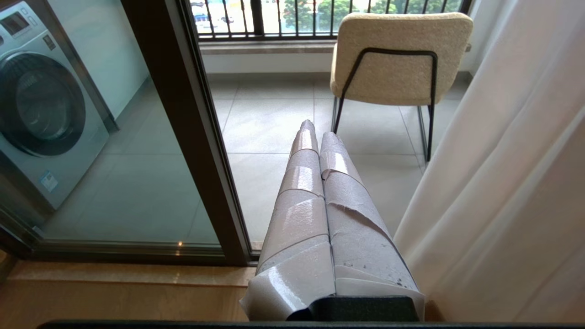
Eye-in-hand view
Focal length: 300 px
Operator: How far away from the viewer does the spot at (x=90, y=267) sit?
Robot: About 50.3in
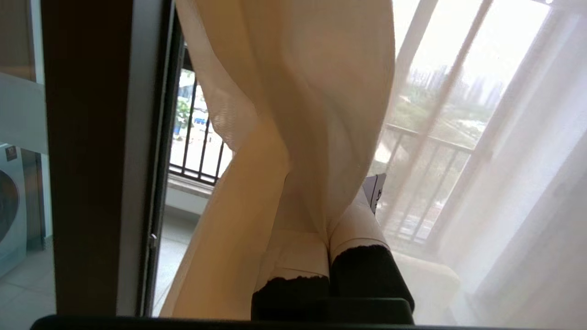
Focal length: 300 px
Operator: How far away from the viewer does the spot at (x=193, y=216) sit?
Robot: About 76.9in
